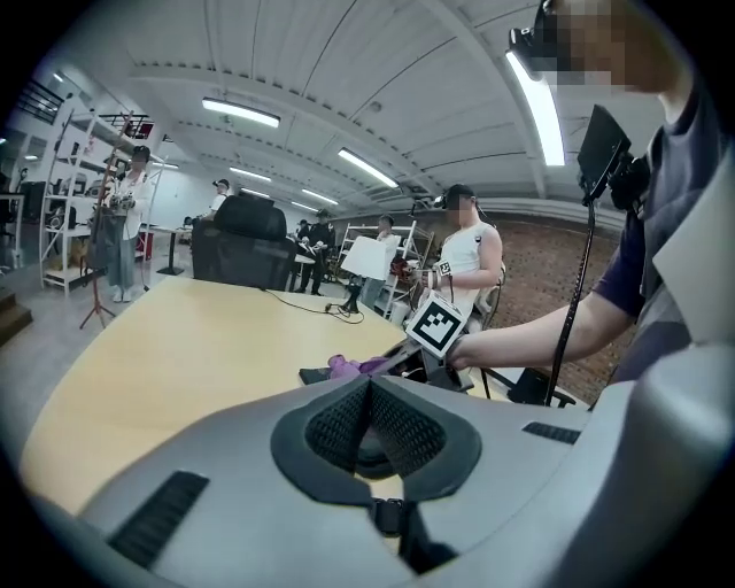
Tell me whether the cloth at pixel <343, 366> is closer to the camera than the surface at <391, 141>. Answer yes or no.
yes
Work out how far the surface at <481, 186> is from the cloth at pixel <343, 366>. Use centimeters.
366.0 cm
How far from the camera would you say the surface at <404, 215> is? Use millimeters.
4155 mm
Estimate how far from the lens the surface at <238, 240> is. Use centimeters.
68.3 cm
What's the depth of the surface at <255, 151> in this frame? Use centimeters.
287.0 cm
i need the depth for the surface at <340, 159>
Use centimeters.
312.2 cm
